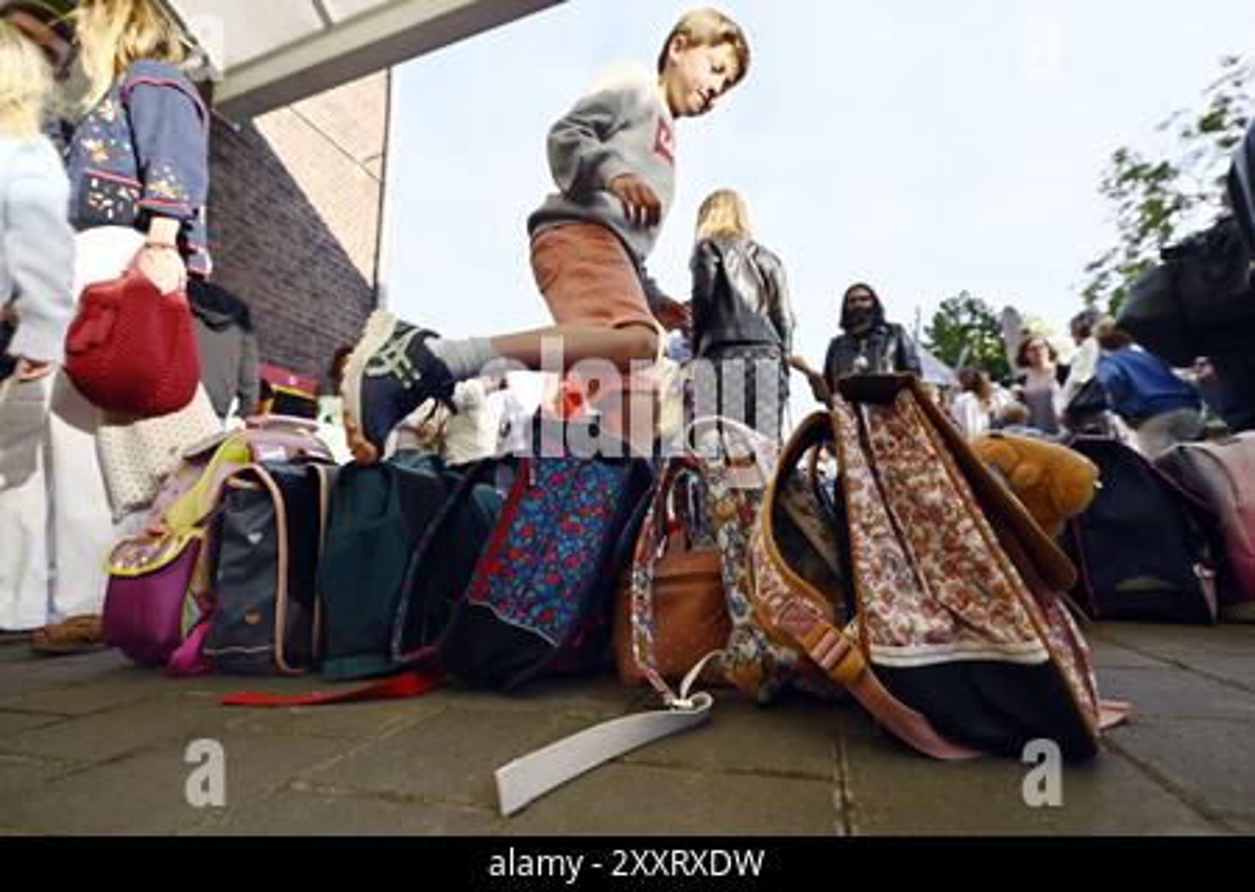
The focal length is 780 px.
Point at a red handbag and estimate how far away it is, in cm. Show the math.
Location: (132, 347)
Endpoints: (104, 282), (163, 413)
Apparent size = √((163 − 104)² + (413 − 282)²) = 144 px
Physical size ≈ 23.8 cm
Depth = focal length × physical size ÷ apparent size = 780 × 23.8 ÷ 144 = 128.9 cm
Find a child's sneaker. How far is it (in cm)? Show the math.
Location: (389, 383)
Endpoints: (355, 458), (414, 327)
Apparent size = √((414 − 355)² + (458 − 327)²) = 144 px
Physical size ≈ 20.3 cm
Depth = focal length × physical size ÷ apparent size = 780 × 20.3 ÷ 144 = 110.0 cm
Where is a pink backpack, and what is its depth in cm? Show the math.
Location: (182, 550)
Endpoints: (124, 650), (263, 416)
Apparent size = √((263 − 124)² + (650 − 416)²) = 272 px
Physical size ≈ 40.3 cm
Depth = focal length × physical size ÷ apparent size = 780 × 40.3 ÷ 272 = 115.6 cm
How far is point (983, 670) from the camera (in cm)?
70.6
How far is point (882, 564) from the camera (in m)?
0.757
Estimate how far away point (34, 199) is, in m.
1.167
